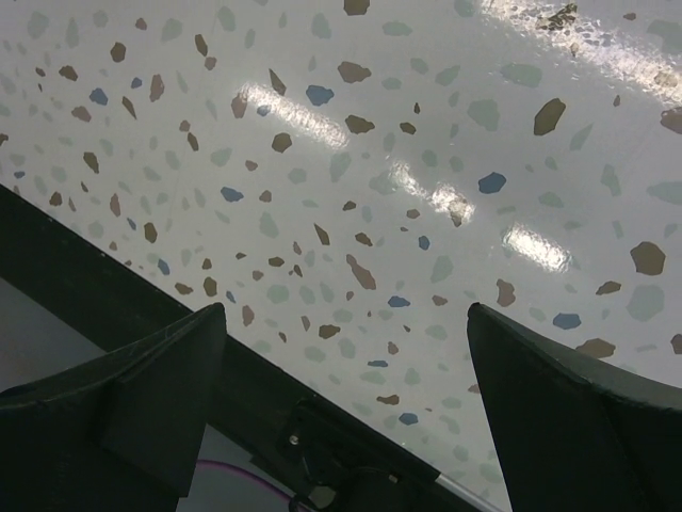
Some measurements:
From the viewpoint of this photo, the spot at (44, 290) is 17.2 inches away.
The spot at (117, 386) is at a depth of 3.1 inches.
As the crow flies, the spot at (117, 386) to the spot at (44, 290) is 17.9 inches.
From the camera's viewpoint, the closer of the spot at (94, 162) and the spot at (409, 62) is the spot at (409, 62).
Measured from the camera, the spot at (237, 230) is 12.9 inches away.
The actual distance between the spot at (114, 21) and the spot at (94, 162) is close to 4.5 inches.
